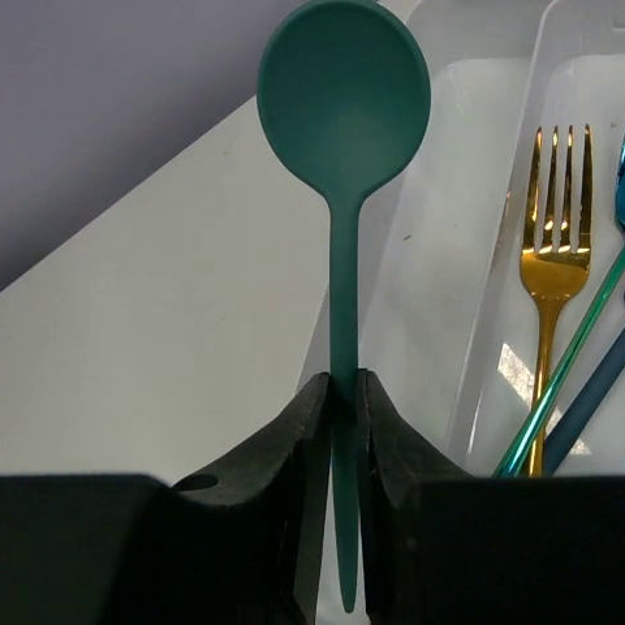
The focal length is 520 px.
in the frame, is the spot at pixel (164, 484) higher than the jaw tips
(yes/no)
no
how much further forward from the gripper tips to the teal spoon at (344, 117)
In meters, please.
approx. 0.04 meters
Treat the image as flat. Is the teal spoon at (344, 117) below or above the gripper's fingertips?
above
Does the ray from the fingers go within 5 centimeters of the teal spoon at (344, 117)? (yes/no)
no
